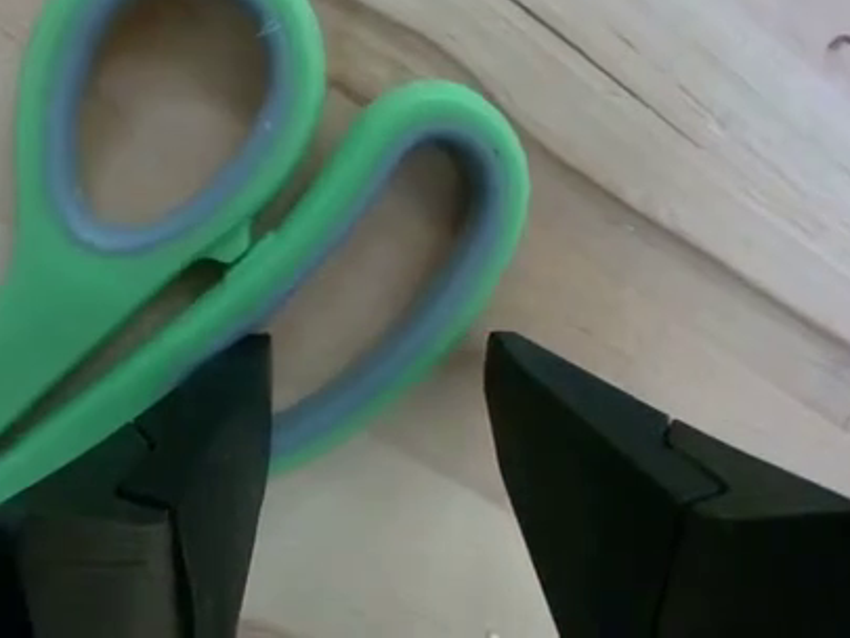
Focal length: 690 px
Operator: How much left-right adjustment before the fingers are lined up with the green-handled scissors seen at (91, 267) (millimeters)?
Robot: Should be 45 millimetres left.
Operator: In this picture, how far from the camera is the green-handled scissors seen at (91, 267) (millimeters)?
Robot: The depth is 100 millimetres.
